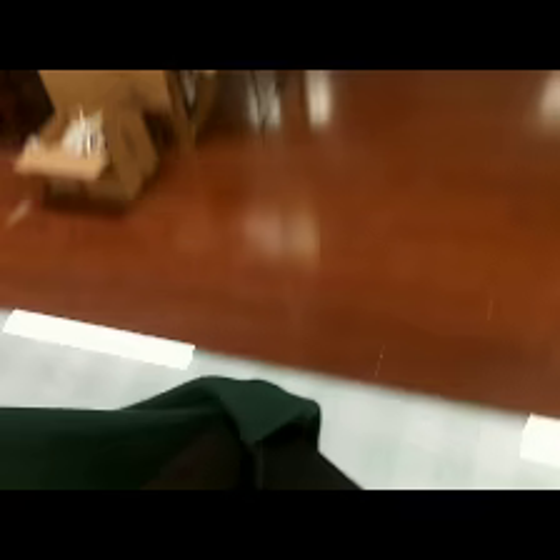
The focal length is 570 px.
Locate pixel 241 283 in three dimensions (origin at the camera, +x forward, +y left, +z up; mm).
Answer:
(1701, 6, 81)

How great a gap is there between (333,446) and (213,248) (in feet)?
4.103

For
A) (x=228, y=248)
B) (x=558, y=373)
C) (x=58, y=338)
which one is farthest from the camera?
(x=228, y=248)

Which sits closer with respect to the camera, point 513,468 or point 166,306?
point 513,468

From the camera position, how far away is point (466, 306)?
148.4 cm

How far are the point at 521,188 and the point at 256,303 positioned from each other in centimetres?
86.9

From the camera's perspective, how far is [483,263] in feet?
5.140

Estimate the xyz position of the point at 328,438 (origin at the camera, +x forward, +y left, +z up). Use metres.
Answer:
(0.645, -0.096, -0.144)

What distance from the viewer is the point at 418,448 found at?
619 millimetres

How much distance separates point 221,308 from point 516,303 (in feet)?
2.561

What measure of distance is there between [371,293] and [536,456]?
1.005m

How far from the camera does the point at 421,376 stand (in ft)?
4.495

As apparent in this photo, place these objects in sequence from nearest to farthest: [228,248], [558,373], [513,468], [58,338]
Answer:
[513,468] → [58,338] → [558,373] → [228,248]

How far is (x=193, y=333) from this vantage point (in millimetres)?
1605

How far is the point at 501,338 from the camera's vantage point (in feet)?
4.583

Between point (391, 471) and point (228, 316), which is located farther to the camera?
point (228, 316)

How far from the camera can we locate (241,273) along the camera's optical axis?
68.06 inches

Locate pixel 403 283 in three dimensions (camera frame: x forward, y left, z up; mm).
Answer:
(1577, -442, 75)

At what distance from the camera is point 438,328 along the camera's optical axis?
145.4cm

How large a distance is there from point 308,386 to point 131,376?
232mm

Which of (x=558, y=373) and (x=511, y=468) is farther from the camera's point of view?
(x=558, y=373)

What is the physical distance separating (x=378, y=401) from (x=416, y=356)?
2.615 feet

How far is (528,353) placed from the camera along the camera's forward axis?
4.446ft
